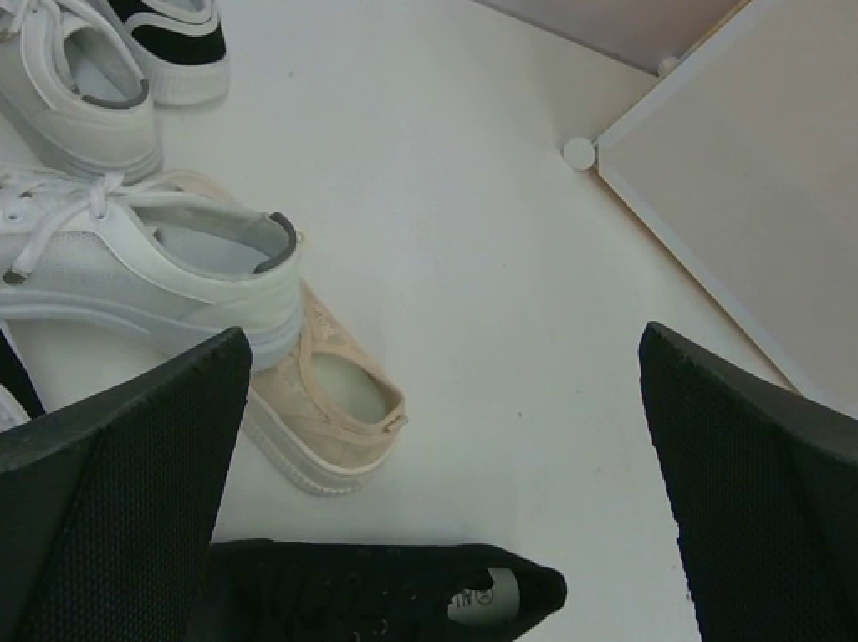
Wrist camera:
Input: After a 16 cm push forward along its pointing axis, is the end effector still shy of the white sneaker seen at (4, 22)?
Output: yes
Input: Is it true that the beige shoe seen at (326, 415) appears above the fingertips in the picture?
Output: no
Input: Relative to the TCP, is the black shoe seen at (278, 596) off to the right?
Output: no
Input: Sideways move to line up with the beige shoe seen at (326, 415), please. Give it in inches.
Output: left: 2.7 in
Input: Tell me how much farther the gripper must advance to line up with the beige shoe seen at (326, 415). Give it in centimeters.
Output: 9.3 cm
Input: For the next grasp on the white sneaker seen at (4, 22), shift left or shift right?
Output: left
